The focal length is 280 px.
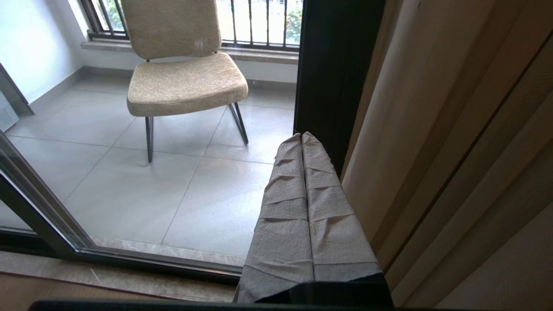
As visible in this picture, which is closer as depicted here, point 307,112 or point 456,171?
point 456,171

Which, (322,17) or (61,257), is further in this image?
(61,257)

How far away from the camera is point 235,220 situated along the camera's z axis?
1386 mm

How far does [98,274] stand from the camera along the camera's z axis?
3.887ft

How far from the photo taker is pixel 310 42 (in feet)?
1.616

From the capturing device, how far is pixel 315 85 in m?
0.545

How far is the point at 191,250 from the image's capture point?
126.0 cm

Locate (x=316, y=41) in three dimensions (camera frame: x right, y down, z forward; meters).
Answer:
(0.065, -0.209, 0.488)

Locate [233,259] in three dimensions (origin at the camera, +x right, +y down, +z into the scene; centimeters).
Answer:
(-19.9, 43.3, 121.9)

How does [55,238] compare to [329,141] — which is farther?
[55,238]

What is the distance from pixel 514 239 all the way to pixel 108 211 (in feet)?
5.240

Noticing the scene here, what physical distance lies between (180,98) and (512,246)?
1.428 metres

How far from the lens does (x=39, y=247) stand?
1.184m

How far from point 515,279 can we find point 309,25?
1.433 ft

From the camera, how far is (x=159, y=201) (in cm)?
146.8

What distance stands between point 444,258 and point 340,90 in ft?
1.077

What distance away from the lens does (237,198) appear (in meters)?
1.482

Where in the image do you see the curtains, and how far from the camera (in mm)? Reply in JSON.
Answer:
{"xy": [453, 151], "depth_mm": 309}
